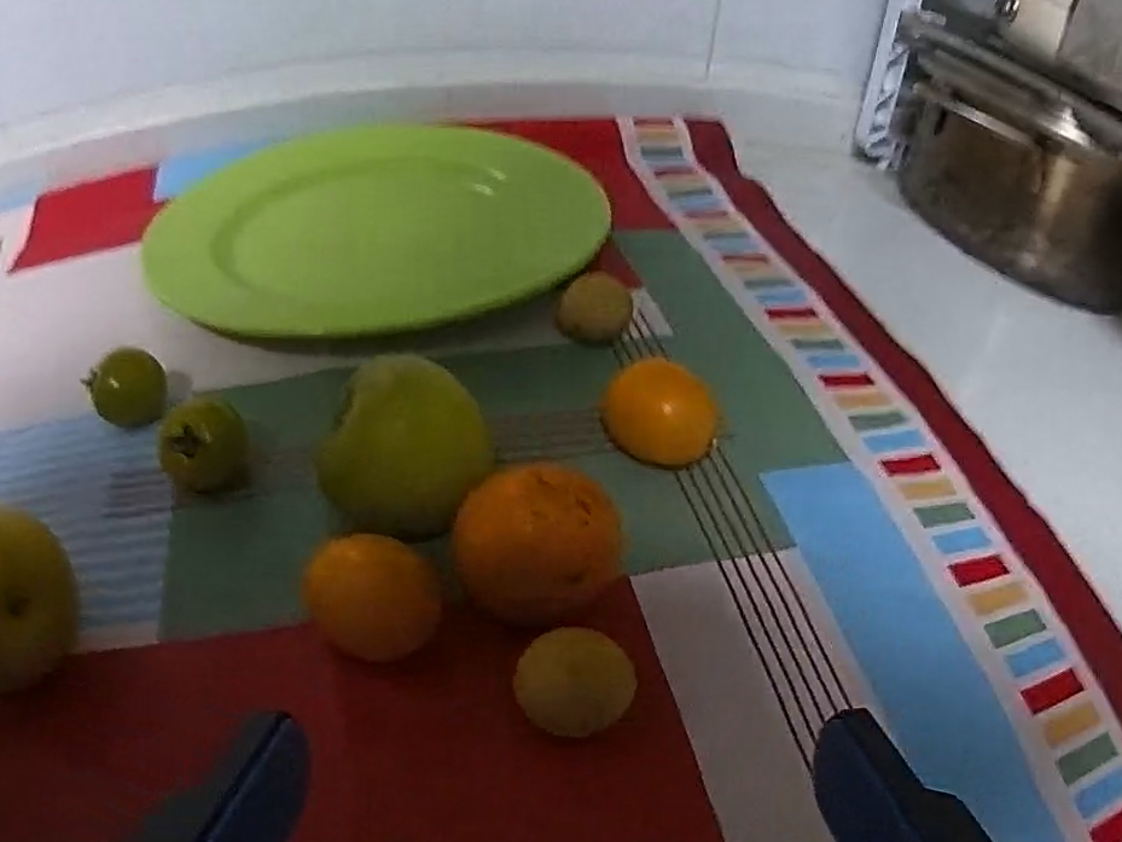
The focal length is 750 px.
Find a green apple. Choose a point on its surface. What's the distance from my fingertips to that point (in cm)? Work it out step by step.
Where the fingertips would meet: at (568, 710), depth ~ 12.9 cm
Green apple: at (406, 446), depth ~ 18.5 cm
Ahead = object depth - fingertip depth = 18.5 - 12.9 = 5.6 cm
Right of the fingertips ~ -4.0 cm
Down from the fingertips ~ -5.1 cm
Distance = sqrt(ahead**2 + right**2 + down**2) = sqrt(5.6**2 + (-4.0)**2 + (-5.1)**2) = 8.6 cm
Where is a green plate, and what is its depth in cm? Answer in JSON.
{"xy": [346, 233], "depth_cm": 32.6}
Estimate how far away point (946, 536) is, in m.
0.228
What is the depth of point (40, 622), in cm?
15.1
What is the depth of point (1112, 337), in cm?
35.4
